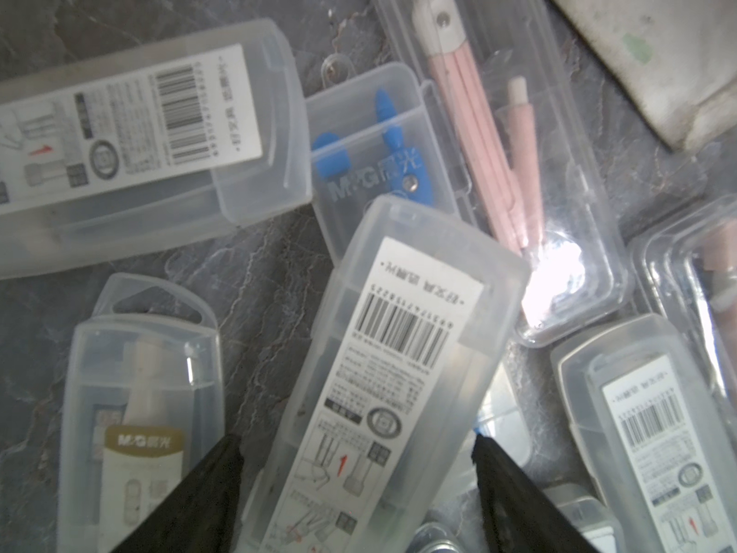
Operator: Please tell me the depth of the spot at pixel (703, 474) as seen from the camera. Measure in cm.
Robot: 10.8
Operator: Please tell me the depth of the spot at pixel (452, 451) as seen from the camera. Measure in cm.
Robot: 7.6
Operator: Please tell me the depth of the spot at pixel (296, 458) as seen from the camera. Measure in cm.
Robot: 8.0
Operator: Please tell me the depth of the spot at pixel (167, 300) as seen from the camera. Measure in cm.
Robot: 10.0
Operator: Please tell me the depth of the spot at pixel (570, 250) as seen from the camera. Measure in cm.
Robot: 10.8
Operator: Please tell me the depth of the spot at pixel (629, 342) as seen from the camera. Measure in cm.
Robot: 10.8
